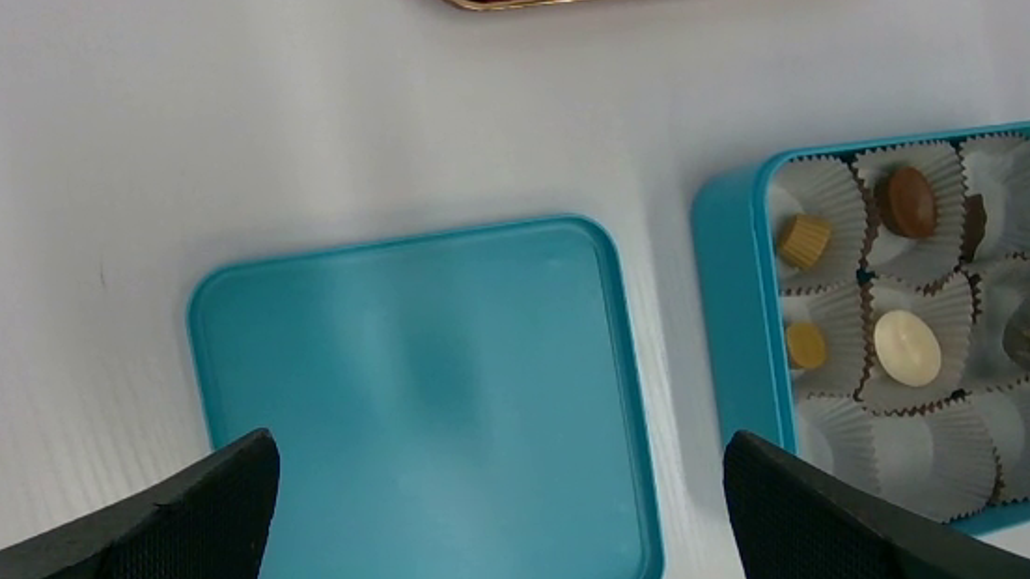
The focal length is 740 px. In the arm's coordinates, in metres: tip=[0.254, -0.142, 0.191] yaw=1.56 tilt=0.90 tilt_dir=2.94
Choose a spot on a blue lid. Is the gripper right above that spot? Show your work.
Blue lid: pixel (443, 383)
Spot straight below the gripper: (411, 401)
Error right in the image ≈ 0.014 m
Error up in the image ≈ 0.007 m
Image right, in the arm's axes = (cos(yaw), sin(yaw)) = (cos(1.56), sin(1.56)) = (0.011, 1.000)
Image up, in the arm's axes = (-sin(yaw), cos(yaw)) = (-1.000, 0.011)
Move = error right × image right + error up × image up = 0.014 × (0.011, 1.000) + 0.007 × (-1.000, 0.011) = (-0.007, 0.014) m
Target = tip + move = (0.254, -0.142) + (-0.007, 0.014) = (0.247, -0.128) m
Length of the move = √((-0.007)² + 0.014²) = 0.016 m
Lined up (within 0.02 m)? 0.016 < 0.02, so yes
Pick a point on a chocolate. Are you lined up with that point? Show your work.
Chocolate: pixel (907, 202)
Spot straight below the gripper: (411, 401)
Error right in the image ≈ 0.239 m
Error up in the image ≈ 0.096 m
Image right, in the arm's axes = (cos(yaw), sin(yaw)) = (cos(1.56), sin(1.56)) = (0.011, 1.000)
Image up, in the arm's axes = (-sin(yaw), cos(yaw)) = (-1.000, 0.011)
Move = error right × image right + error up × image up = 0.239 × (0.011, 1.000) + 0.096 × (-1.000, 0.011) = (-0.093, 0.240) m
Target = tip + move = (0.254, -0.142) + (-0.093, 0.240) = (0.161, 0.098) m
Length of the move = √((-0.093)² + 0.240²) = 0.257 m
Lined up (within 0.02 m)? 0.257 ≥ 0.02, so no
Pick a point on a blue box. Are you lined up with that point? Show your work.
Blue box: pixel (732, 240)
Spot straight below the gripper: (411, 401)
Error right in the image ≈ 0.135 m
Error up in the image ≈ 0.070 m
Image right, in the arm's axes = (cos(yaw), sin(yaw)) = (cos(1.56), sin(1.56)) = (0.011, 1.000)
Image up, in the arm's axes = (-sin(yaw), cos(yaw)) = (-1.000, 0.011)
Move = error right × image right + error up × image up = 0.135 × (0.011, 1.000) + 0.070 × (-1.000, 0.011) = (-0.069, 0.136) m
Target = tip + move = (0.254, -0.142) + (-0.069, 0.136) = (0.185, -0.006) m
Length of the move = √((-0.069)² + 0.136²) = 0.153 m
Lined up (within 0.02 m)? 0.153 ≥ 0.02, so no
